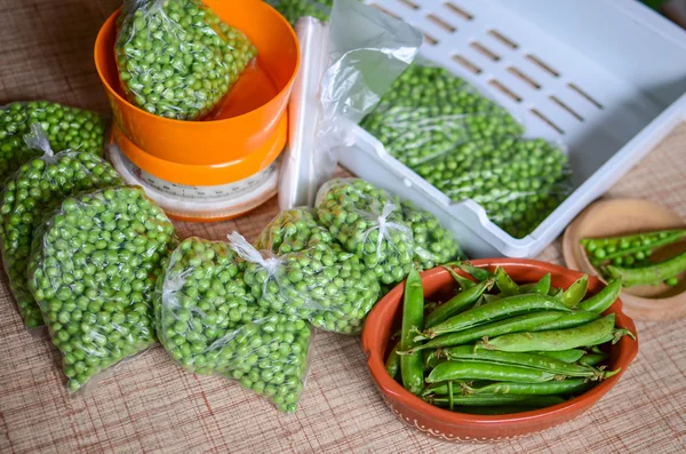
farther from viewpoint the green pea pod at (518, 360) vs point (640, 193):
Point (640, 193)
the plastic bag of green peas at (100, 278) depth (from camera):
29.0 inches
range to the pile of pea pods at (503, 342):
28.8 inches
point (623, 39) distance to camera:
38.2 inches
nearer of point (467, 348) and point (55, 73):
Point (467, 348)
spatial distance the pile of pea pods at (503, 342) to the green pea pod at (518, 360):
0.6 inches
